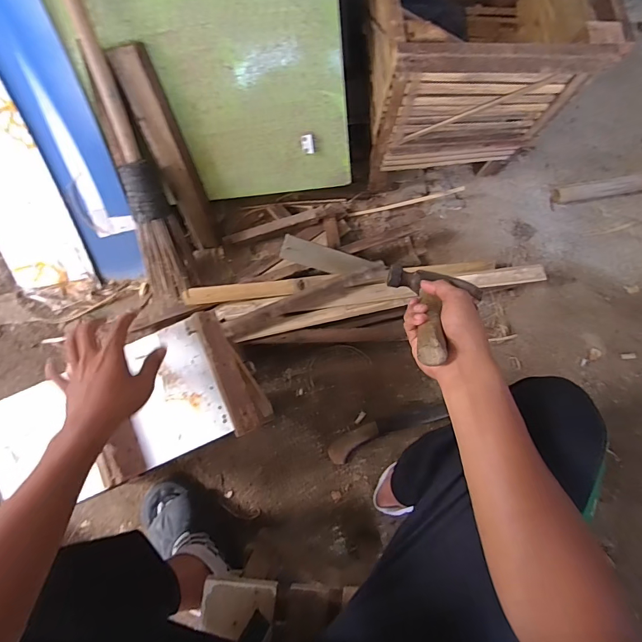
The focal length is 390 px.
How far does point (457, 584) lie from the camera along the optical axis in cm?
39.8

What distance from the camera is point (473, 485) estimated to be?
14.28 inches

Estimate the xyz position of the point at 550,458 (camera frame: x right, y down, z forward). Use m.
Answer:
(0.237, 0.142, 0.392)

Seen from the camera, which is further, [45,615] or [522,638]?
[45,615]

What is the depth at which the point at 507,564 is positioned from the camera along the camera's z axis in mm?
331

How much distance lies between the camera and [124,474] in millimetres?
542

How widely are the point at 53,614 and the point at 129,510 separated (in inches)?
10.96

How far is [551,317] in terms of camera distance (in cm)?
86.2

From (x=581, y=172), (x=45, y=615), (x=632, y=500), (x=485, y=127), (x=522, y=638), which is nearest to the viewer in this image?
(x=522, y=638)

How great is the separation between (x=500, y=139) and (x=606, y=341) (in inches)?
20.33

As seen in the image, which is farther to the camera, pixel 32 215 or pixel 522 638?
pixel 32 215

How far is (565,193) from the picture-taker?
87.5cm

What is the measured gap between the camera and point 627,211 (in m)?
0.862

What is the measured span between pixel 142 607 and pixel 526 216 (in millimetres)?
1059

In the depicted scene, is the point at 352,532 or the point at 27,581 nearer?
the point at 27,581

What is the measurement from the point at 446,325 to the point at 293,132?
574 mm

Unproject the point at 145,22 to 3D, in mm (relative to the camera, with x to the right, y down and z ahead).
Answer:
(-293, -502, 662)

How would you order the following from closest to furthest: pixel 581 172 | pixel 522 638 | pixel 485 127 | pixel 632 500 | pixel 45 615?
1. pixel 522 638
2. pixel 45 615
3. pixel 485 127
4. pixel 632 500
5. pixel 581 172

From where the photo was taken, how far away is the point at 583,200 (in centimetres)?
87.9

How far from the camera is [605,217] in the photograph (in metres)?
0.885

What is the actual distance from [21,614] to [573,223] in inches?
43.69

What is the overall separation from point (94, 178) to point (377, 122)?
1.899 feet

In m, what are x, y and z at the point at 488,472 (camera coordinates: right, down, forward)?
(0.153, 0.138, 0.349)
